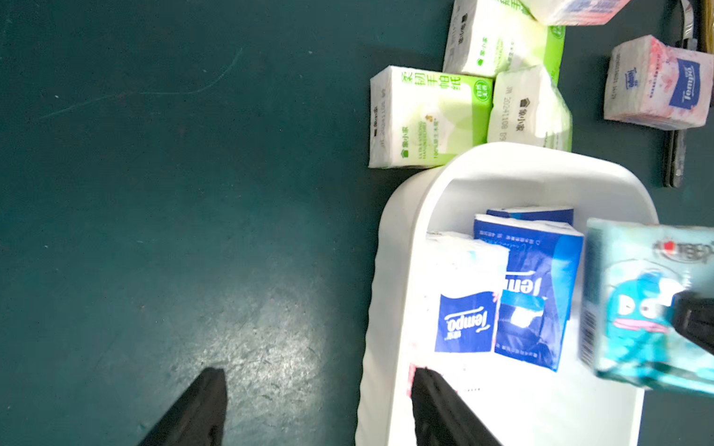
* **true distance the point at [107, 146] to the point at [94, 199] (millimeters):** 26
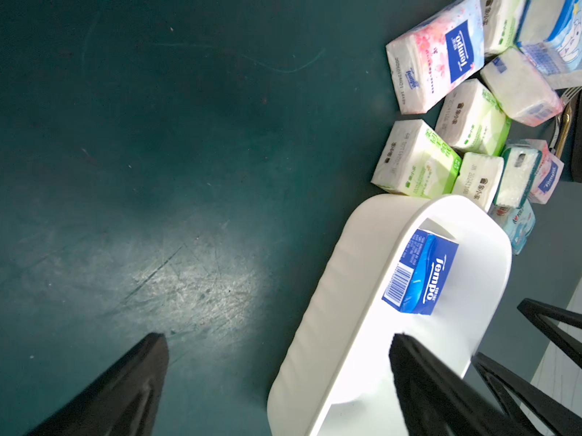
* **true distance the point at [312, 116] to the point at [377, 310] (millimeters):** 189
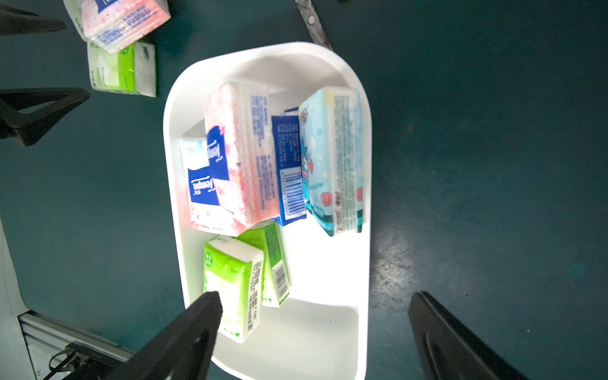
* **true distance the point at [512, 218] to the point at [272, 189] (millimeters):** 181
